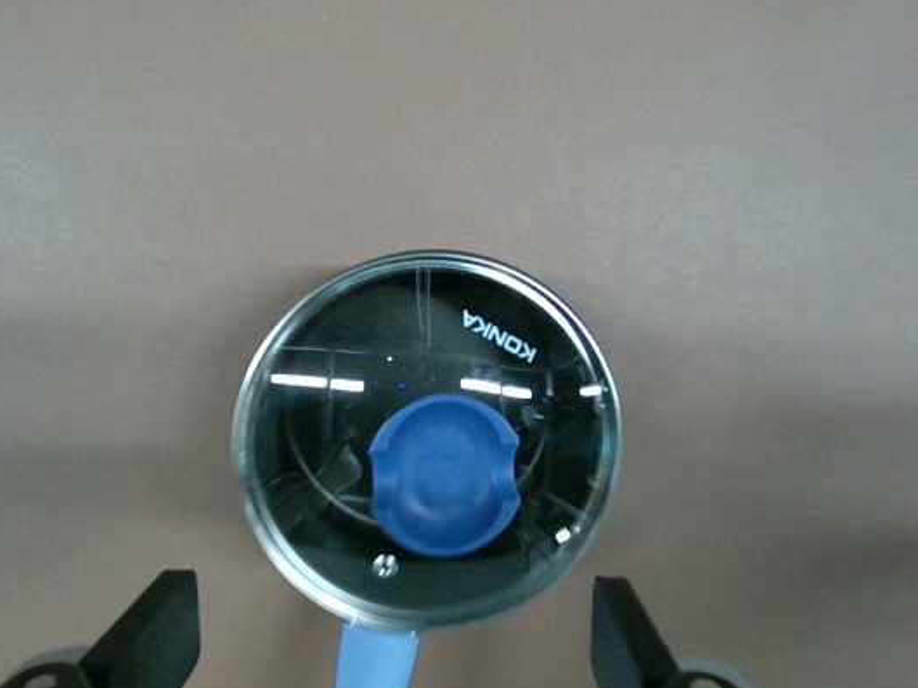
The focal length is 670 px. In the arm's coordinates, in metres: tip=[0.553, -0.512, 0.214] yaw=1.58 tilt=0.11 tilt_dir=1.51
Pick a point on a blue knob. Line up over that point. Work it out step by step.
Blue knob: at (440, 477)
Going straight down, the gripper lands at: (385, 507)
Offset right in the picture ≈ 0.021 m
Offset up in the picture ≈ 0.010 m
Picture right, in the arm's axes = (cos(yaw), sin(yaw)) = (cos(1.58), sin(1.58)) = (-0.009, 1.000)
Picture up, in the arm's axes = (-sin(yaw), cos(yaw)) = (-1.000, -0.009)
Move = offset right · picture right + offset up · picture up = 0.021 · (-0.009, 1.000) + 0.010 · (-1.000, -0.009) = (-0.010, 0.021) m
New position = tip + move = (0.553, -0.512) + (-0.010, 0.021) = (0.543, -0.491) m
Length of the move = √((-0.010)² + 0.021²) = 0.023 m
Lined up to begin with (within 0.02 m)? 0.023 ≥ 0.02, so no
